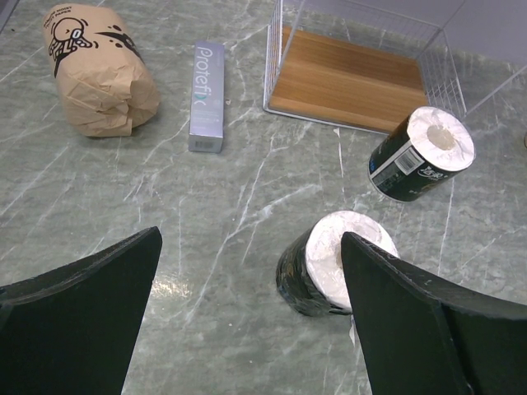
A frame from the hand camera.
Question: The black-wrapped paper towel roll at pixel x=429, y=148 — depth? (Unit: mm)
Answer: 401

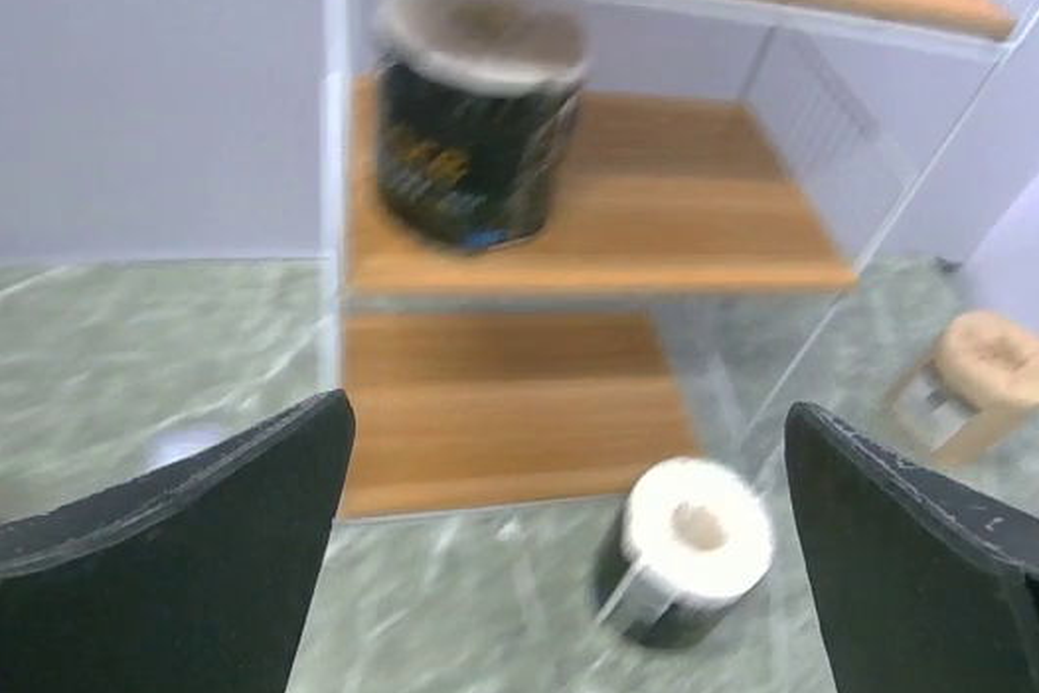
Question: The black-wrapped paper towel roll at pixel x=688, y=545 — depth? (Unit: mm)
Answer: 489

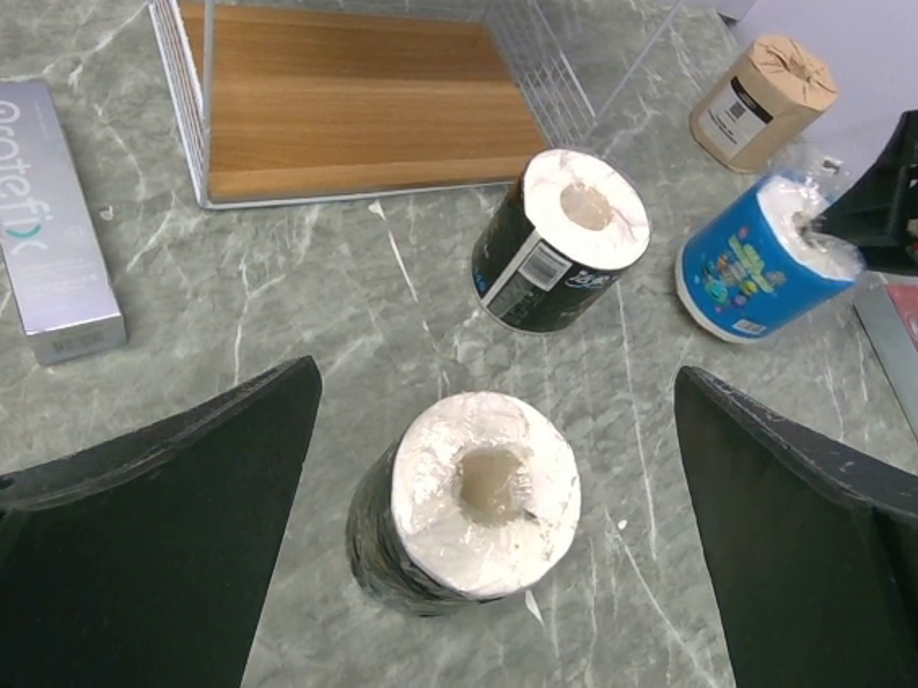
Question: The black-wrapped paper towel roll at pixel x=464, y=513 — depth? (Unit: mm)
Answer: 296

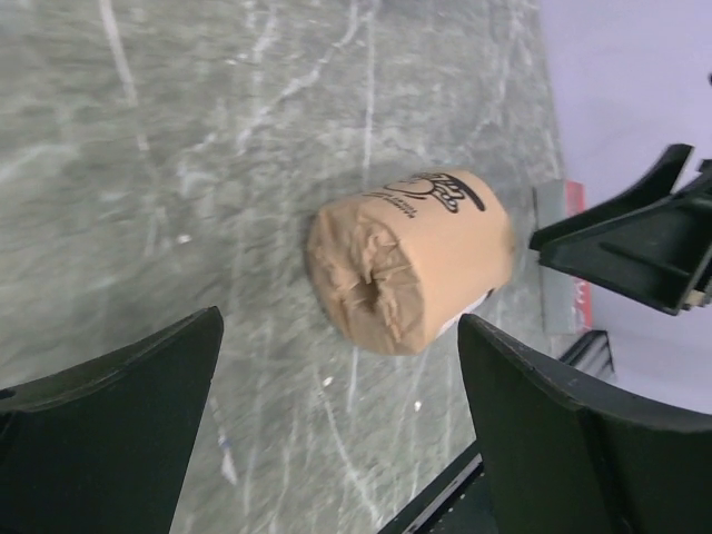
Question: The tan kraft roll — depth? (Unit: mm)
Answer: 242

